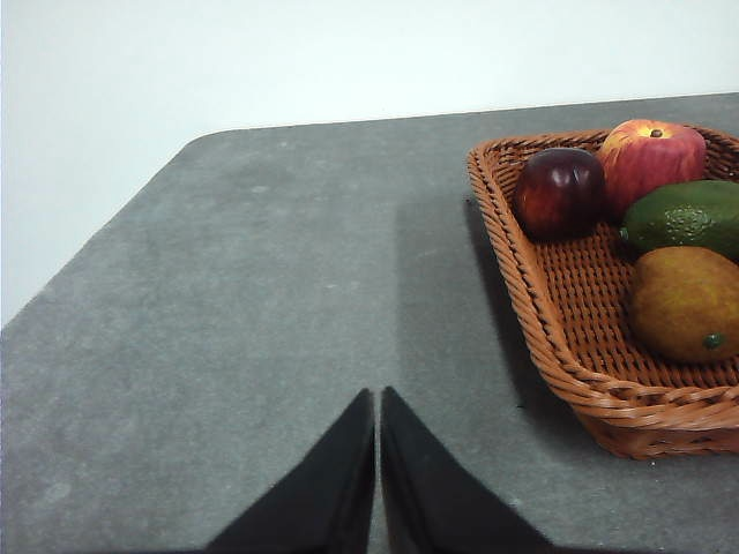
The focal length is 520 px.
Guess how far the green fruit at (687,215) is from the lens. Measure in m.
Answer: 0.311 m
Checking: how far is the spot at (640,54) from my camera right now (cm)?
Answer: 65.9 cm
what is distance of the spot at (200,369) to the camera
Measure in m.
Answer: 0.312 m
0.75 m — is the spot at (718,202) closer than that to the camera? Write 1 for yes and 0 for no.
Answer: 1
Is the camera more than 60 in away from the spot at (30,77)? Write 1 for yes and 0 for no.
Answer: 0
